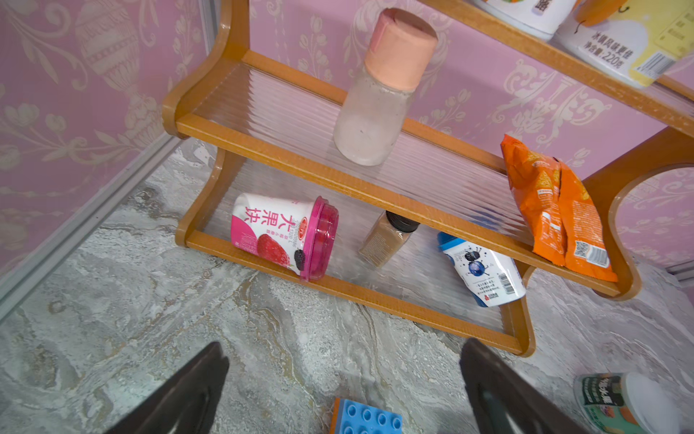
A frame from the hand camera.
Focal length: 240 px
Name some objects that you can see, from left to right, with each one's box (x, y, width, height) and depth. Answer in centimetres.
wooden shelf rack: [163, 0, 531, 356]; 25.1 cm
white pink yogurt cup: [231, 193, 108, 88]; 26.2 cm
glass bottle pink cap: [364, 8, 74, 84]; 17.2 cm
spice jar black lid: [386, 211, 34, 22]; 27.8 cm
white blue yogurt bottle: [437, 232, 89, 75]; 33.3 cm
orange snack packet: [501, 135, 65, 131]; 26.5 cm
orange snack packet: [559, 163, 58, 119]; 26.3 cm

